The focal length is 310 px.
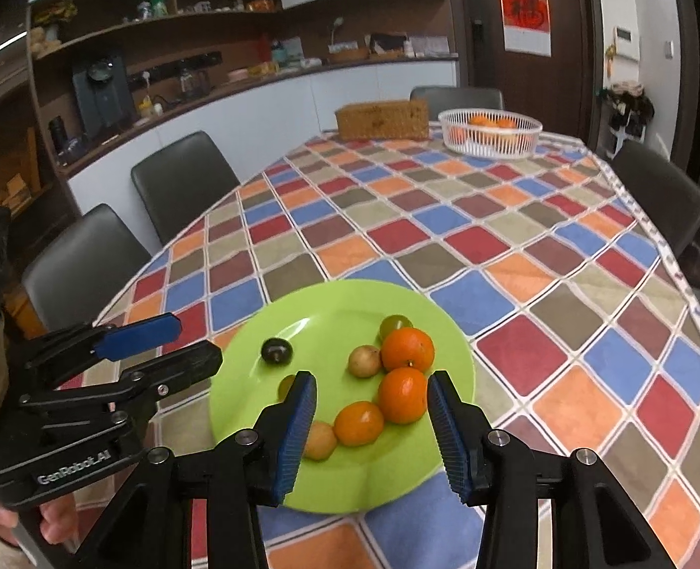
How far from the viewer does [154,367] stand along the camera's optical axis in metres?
0.12

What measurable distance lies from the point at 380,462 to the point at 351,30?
2.29 m

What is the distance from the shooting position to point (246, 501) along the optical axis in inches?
2.08

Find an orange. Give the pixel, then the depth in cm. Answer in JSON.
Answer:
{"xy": [402, 395], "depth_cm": 19.4}

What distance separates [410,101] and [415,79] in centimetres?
101.9

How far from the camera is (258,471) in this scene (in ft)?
0.22

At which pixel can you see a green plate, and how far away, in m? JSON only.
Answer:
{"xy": [316, 316], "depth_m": 0.302}

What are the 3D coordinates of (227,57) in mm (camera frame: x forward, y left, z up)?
(1462, 802, 1435)

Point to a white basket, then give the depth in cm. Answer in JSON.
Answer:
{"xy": [490, 131], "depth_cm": 55.2}

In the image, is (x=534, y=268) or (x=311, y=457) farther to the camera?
(x=534, y=268)

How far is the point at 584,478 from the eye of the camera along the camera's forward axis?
0.05 m

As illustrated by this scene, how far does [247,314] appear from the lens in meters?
0.34

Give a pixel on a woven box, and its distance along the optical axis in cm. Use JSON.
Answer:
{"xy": [382, 120], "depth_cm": 76.0}

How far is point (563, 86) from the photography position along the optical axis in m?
1.42

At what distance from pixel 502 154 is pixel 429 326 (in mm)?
561

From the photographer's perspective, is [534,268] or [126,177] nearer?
[534,268]

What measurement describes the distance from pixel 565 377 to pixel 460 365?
0.10m

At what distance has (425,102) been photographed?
0.74 metres

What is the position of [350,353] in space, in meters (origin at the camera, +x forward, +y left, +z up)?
(0.247, 0.000, -0.056)

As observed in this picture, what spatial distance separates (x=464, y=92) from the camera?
0.95 m

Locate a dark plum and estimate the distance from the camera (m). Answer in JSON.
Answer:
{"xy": [276, 351], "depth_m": 0.260}

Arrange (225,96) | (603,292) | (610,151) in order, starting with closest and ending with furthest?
(603,292) < (225,96) < (610,151)
